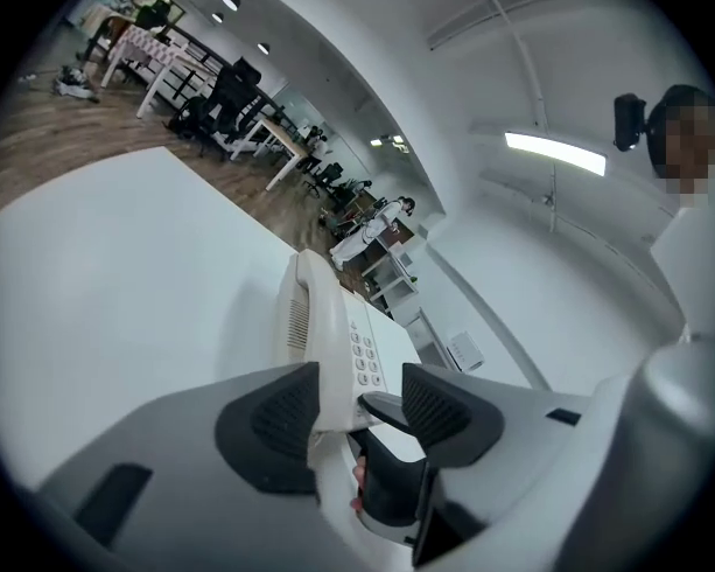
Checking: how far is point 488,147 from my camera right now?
197.3 centimeters.
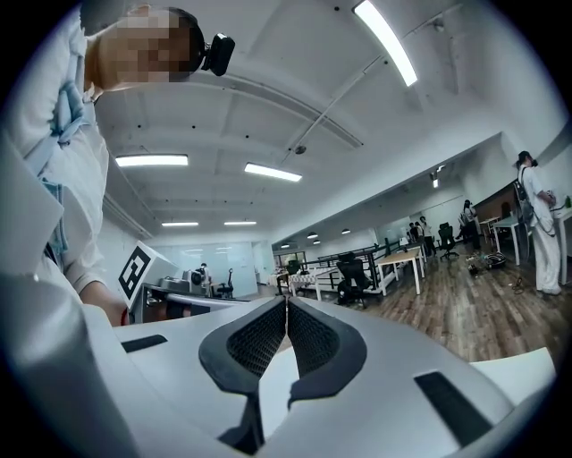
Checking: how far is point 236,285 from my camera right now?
482.3 centimeters.
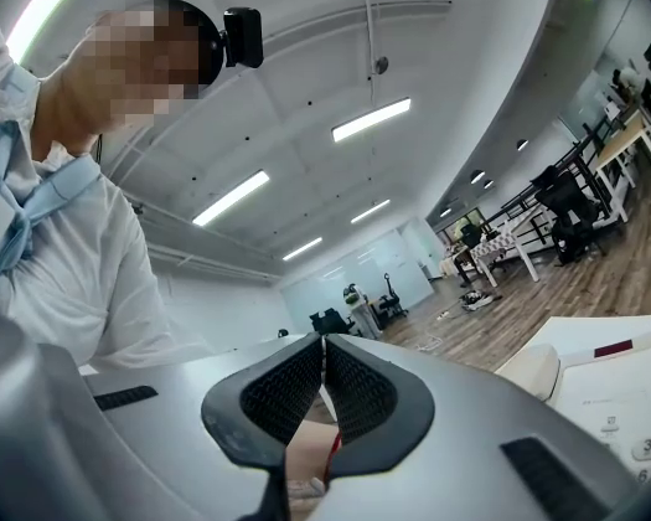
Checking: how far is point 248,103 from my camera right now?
167.9 centimeters.
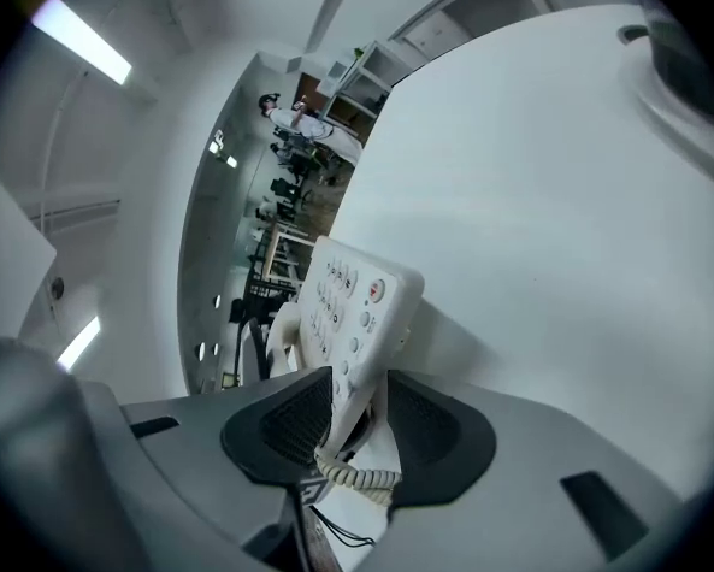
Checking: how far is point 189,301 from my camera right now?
445.4 centimeters.
